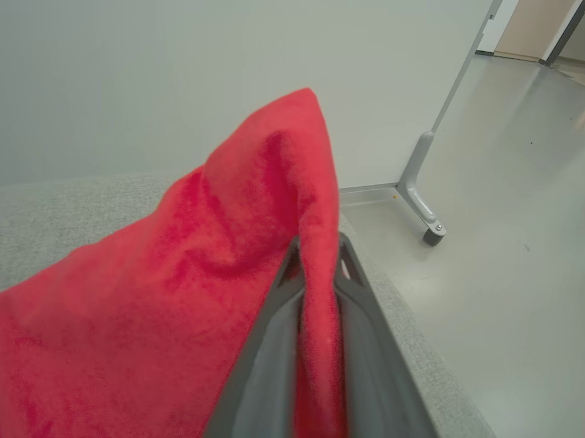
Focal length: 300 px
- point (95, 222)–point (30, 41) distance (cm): 31
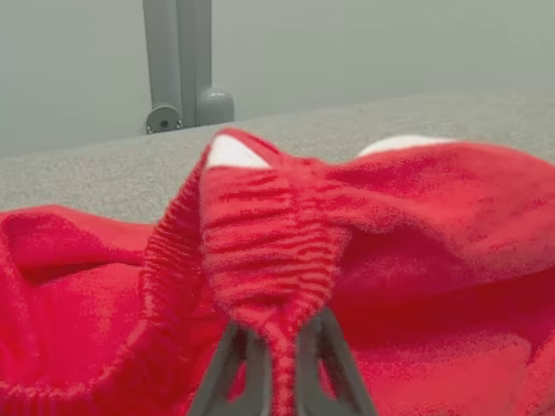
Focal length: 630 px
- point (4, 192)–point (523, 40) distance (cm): 65
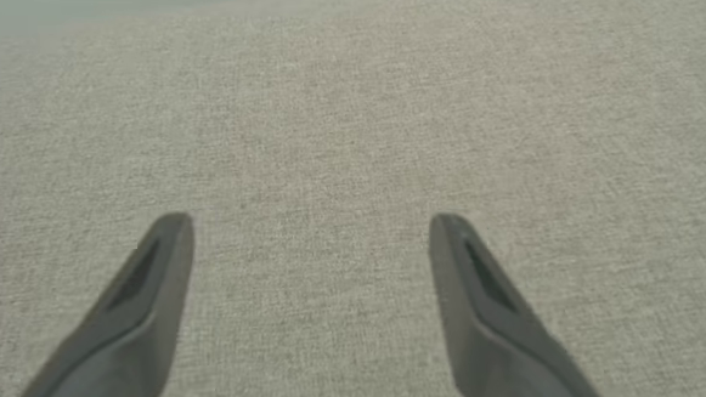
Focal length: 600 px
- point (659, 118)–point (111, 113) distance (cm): 22
